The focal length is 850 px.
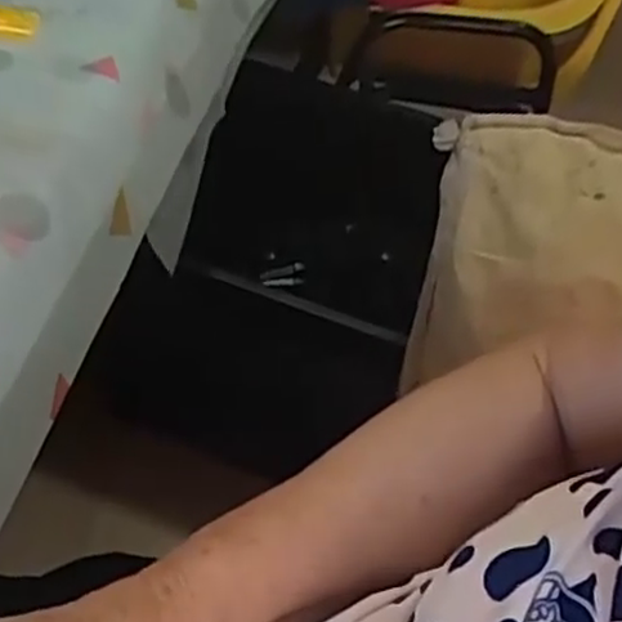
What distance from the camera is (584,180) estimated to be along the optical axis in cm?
65.7

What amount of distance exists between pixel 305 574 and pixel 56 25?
1.430ft

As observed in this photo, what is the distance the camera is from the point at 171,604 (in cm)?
26.7

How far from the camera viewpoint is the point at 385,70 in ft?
3.644

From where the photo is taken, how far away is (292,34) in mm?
1119

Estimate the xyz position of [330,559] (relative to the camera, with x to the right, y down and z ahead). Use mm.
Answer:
(7, 91, 307)

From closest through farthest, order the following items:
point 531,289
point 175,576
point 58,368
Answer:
point 175,576 < point 58,368 < point 531,289

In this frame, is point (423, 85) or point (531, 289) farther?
point (423, 85)

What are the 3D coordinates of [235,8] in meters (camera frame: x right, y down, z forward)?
(-0.066, -0.252, 0.729)

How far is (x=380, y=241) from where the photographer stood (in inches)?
45.07

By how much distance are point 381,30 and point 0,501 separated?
0.880 metres

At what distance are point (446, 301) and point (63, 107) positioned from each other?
33.3 cm

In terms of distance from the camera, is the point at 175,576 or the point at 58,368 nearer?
the point at 175,576

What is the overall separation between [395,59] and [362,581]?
893mm

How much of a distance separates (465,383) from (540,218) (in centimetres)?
32.7

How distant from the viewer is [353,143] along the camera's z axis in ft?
3.745

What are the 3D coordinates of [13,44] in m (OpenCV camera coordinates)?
(-0.198, -0.177, 0.555)

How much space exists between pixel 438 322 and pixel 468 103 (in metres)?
0.552

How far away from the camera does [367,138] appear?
1150 millimetres

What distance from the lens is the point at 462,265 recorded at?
67.3 cm

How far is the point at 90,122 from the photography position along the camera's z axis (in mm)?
532

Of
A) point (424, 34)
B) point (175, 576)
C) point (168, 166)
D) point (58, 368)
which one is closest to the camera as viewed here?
point (175, 576)
